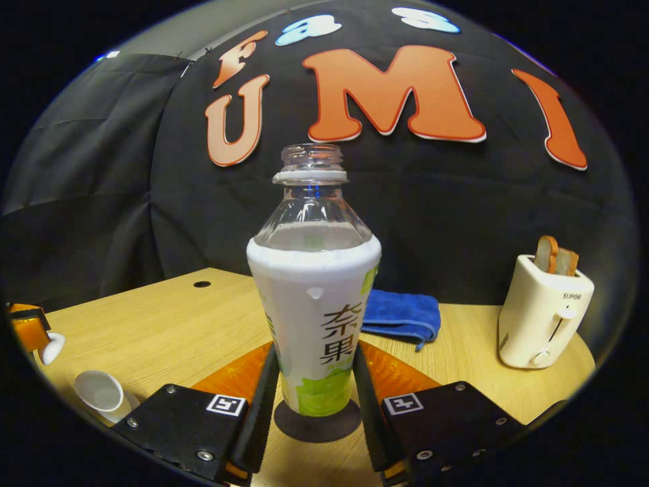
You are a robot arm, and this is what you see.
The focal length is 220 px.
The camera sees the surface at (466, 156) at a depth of 0.271 meters.
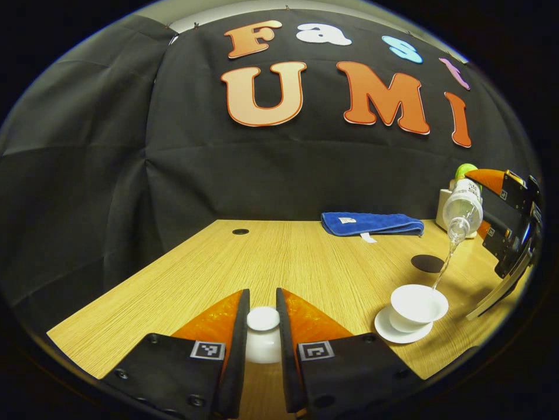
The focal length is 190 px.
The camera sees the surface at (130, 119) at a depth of 0.426 meters.
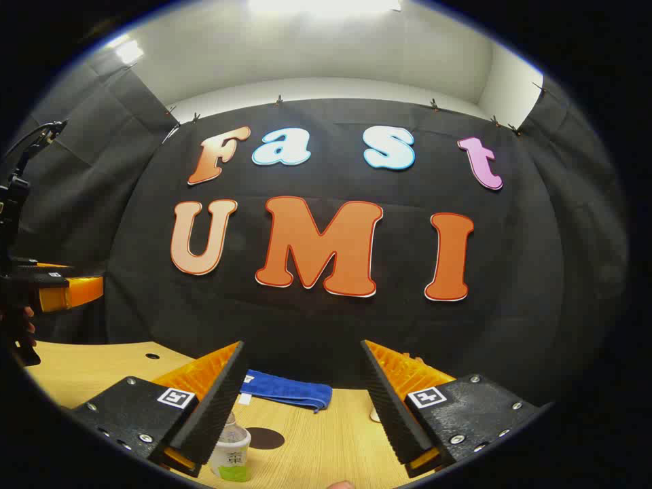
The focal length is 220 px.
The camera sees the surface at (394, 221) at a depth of 0.594 meters.
